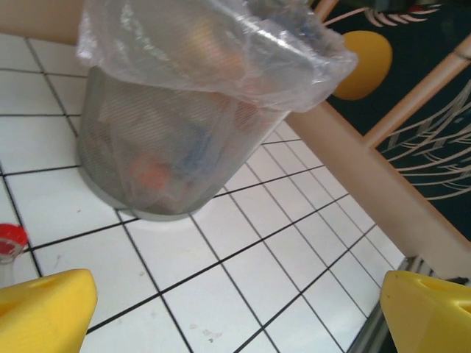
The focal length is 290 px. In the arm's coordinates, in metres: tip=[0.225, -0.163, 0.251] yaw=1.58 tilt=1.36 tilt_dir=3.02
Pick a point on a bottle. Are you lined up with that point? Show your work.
Bottle: at (13, 238)
Spot straight below the gripper: below the image
Error right in the image ≈ -0.108 m
Error up in the image ≈ 0.108 m
Image right, in the arm's axes = (cos(yaw), sin(yaw)) = (cos(1.58), sin(1.58)) = (-0.009, 1.000)
Image up, in the arm's axes = (-sin(yaw), cos(yaw)) = (-1.000, -0.009)
Move = error right × image right + error up × image up = -0.108 × (-0.009, 1.000) + 0.108 × (-1.000, -0.009) = (-0.107, -0.109) m
New position = tip + move = (0.225, -0.163) + (-0.107, -0.109) = (0.118, -0.272) m
Distance to move = √((-0.107)² + (-0.109)²) = 0.153 m
Lined up (within 0.02 m)? 0.153 ≥ 0.02, so no
